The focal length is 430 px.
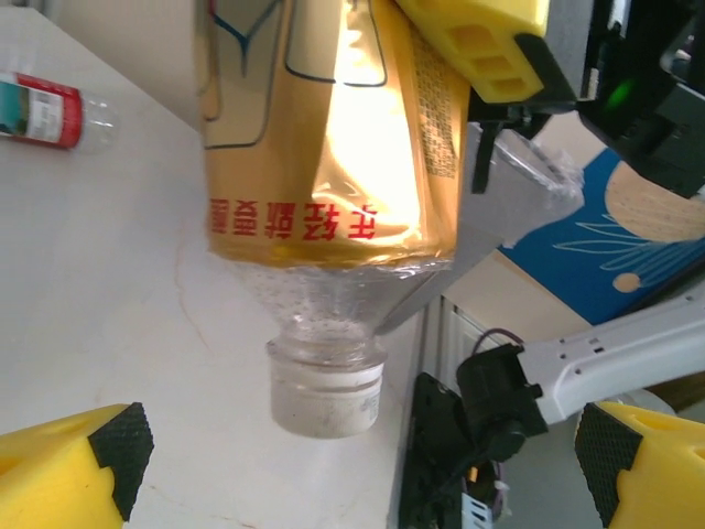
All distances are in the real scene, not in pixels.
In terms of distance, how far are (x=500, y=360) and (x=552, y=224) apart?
0.30m

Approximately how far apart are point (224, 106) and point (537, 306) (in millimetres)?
732

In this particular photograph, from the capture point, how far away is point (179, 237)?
47.0cm

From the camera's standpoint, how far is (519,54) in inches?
3.68

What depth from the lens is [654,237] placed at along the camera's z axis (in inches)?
23.46

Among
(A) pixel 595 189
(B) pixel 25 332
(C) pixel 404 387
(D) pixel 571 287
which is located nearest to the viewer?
(B) pixel 25 332

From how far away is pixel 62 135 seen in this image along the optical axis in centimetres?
42.8

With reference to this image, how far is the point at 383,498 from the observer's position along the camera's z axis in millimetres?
400

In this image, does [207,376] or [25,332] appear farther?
[207,376]

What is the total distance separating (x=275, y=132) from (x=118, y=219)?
0.42 meters

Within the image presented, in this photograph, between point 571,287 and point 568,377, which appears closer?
point 568,377

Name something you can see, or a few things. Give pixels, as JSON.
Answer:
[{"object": "cap", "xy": [327, 388]}]

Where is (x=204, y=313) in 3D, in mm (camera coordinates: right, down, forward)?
(-145, 48, 422)

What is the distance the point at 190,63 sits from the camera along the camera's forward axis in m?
0.64

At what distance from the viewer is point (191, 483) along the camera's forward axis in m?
0.31

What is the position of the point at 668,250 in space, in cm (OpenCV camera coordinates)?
(44.1, -1.8, 60.0)

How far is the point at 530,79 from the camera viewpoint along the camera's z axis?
0.337 ft

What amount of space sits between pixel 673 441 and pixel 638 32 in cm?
21.7
